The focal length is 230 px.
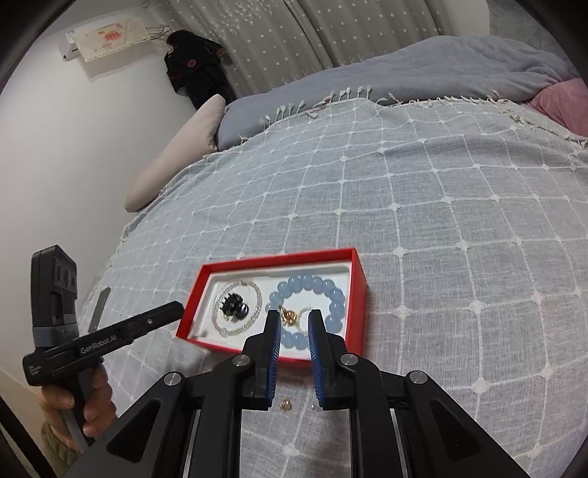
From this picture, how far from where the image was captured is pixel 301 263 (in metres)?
0.21

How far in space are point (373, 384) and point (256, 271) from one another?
0.592ft

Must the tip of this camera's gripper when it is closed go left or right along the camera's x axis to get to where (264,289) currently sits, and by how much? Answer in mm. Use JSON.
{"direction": "left", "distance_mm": 31}

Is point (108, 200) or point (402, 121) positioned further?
point (108, 200)

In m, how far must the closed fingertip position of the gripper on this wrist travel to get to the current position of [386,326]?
0.10

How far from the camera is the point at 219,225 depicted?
417 mm

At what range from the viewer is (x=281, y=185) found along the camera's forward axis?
40.1 centimetres

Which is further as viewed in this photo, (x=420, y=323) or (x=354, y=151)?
(x=354, y=151)

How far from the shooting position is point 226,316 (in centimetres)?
22.4

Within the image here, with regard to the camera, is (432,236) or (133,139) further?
(133,139)

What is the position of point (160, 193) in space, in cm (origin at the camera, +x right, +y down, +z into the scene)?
(-57.5, -27.8, 81.4)

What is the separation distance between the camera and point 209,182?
61.7cm

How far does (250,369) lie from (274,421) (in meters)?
0.14

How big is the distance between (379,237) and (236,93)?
97.84 inches

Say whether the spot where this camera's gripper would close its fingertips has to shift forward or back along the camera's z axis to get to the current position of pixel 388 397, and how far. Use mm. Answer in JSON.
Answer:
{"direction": "back", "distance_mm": 67}

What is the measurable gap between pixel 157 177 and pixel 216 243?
69.8 cm

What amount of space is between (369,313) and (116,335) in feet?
0.70

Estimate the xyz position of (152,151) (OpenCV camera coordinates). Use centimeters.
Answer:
(-118.9, -90.0, 146.3)

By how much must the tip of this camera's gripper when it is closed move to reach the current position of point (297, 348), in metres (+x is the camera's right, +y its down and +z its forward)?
(0.001, 0.033, 0.038)

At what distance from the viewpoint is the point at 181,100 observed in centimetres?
165.6

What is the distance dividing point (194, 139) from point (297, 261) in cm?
84.7

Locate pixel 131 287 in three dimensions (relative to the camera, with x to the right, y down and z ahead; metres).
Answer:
(-0.417, 0.071, 0.466)

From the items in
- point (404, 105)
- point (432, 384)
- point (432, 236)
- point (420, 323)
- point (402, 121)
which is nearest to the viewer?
point (432, 384)

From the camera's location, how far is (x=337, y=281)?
185 mm

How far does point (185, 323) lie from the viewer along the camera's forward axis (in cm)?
22.1

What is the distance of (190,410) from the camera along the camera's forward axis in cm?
6.1

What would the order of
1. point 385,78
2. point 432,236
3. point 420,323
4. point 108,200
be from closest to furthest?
1. point 420,323
2. point 432,236
3. point 385,78
4. point 108,200
